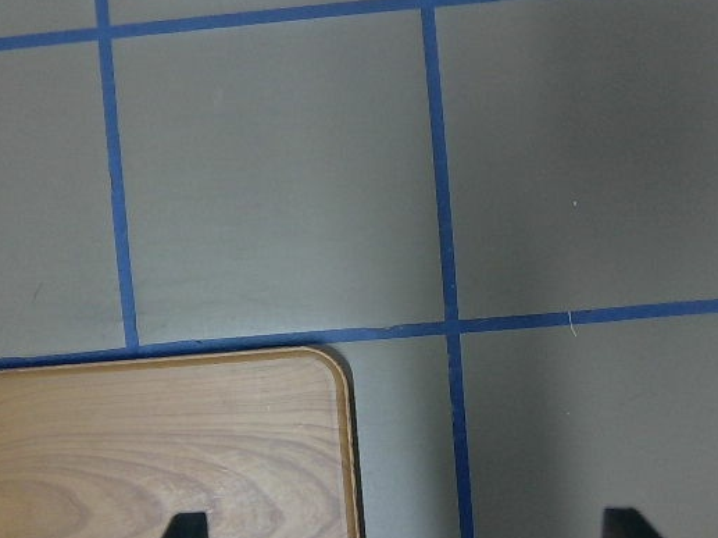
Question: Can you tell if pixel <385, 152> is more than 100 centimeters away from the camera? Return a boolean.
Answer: false

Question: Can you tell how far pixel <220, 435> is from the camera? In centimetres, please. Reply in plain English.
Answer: The distance from the camera to pixel <220, 435> comes out to 48.5 centimeters.

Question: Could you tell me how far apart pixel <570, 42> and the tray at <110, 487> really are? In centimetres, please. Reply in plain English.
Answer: The distance separating pixel <570, 42> and the tray at <110, 487> is roughly 48.1 centimeters.

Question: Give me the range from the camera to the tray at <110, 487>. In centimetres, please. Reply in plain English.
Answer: The camera sees the tray at <110, 487> at a depth of 48.7 centimeters.

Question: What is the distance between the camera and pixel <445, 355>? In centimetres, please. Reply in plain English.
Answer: Pixel <445, 355> lies at roughly 48.2 centimeters from the camera.

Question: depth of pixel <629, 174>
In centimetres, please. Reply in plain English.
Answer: Pixel <629, 174> is at a depth of 47.8 centimeters.

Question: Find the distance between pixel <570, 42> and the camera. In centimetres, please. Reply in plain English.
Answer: The estimated depth of pixel <570, 42> from the camera is 47.9 centimeters.

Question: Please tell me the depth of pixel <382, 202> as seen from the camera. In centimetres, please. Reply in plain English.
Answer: Pixel <382, 202> appears at a camera distance of 48.4 centimeters.

